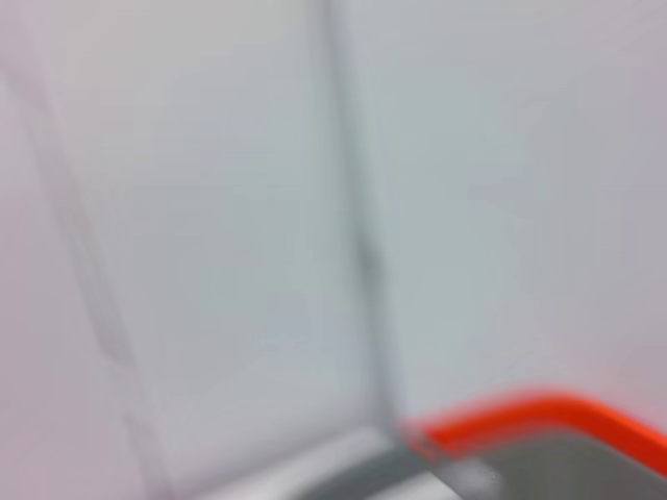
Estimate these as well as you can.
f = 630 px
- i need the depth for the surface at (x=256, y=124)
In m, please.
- Around 0.518 metres
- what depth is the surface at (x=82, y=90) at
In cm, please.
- Around 47.6 centimetres
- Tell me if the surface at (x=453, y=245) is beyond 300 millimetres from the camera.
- Yes
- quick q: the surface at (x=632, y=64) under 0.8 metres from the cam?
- Yes
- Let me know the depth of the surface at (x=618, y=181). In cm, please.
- Around 42.1 centimetres
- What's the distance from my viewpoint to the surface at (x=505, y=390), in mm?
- Around 586 millimetres
